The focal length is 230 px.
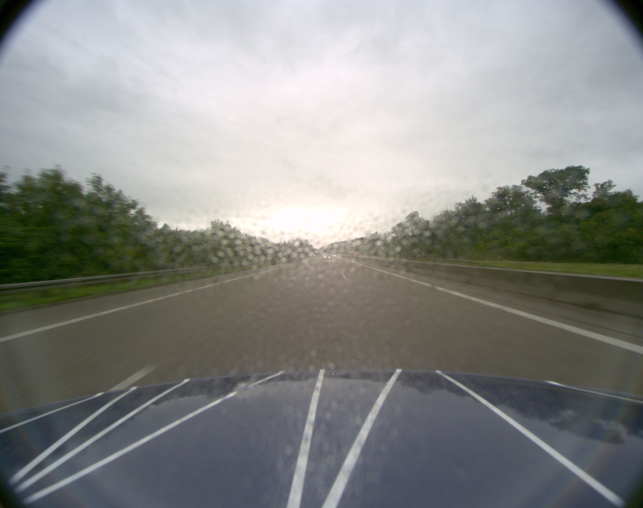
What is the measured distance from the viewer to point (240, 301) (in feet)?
27.7

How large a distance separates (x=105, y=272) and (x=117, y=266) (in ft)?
2.61

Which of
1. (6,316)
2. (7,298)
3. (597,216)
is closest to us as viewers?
(6,316)

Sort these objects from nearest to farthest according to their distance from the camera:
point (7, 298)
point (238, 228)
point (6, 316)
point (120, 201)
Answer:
point (6, 316), point (7, 298), point (120, 201), point (238, 228)

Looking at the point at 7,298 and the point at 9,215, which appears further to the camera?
the point at 9,215

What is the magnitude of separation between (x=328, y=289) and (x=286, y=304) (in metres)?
3.40

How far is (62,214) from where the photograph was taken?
45.2ft

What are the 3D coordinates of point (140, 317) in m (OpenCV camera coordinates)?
(-5.22, 1.75, 6.47)

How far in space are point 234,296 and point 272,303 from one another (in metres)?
2.67

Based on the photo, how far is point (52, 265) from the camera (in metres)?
11.6

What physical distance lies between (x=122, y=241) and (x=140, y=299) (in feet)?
36.7

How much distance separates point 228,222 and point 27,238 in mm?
23266

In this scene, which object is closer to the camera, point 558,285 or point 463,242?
point 558,285

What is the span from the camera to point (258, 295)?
31.7ft

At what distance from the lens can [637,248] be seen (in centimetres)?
4616

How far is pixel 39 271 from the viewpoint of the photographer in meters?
11.5

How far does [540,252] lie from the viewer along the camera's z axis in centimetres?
5563

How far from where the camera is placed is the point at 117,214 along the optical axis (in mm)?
18210

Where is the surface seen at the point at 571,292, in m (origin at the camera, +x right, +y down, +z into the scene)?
(7.00, 1.00, 6.35)

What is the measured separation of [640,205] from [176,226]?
12283cm

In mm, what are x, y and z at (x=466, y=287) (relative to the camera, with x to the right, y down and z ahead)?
(6600, 1406, 10331)

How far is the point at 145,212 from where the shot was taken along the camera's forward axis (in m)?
22.6

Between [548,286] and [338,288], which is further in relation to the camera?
[338,288]
